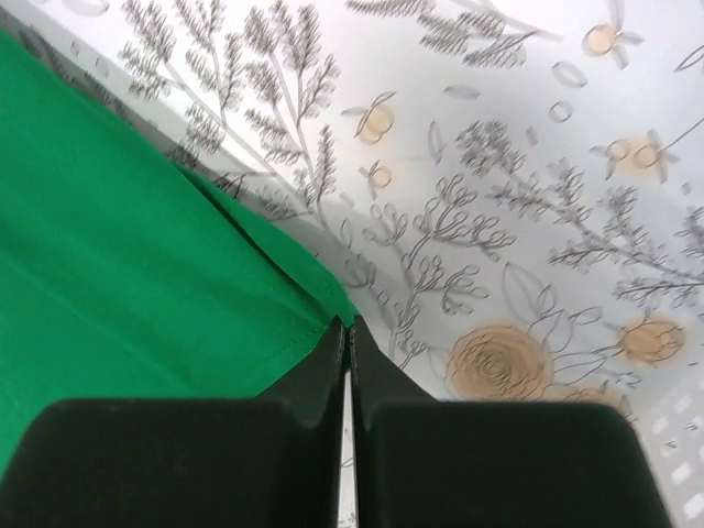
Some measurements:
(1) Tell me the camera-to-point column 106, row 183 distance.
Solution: 0.175 m
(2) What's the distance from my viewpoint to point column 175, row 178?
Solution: 0.171 m
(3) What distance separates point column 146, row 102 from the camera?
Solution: 0.171 m
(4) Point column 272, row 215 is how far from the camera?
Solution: 0.175 m
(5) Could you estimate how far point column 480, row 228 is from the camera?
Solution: 0.159 m
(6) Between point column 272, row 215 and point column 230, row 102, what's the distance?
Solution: 0.045 m
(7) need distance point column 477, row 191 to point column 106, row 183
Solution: 0.147 m
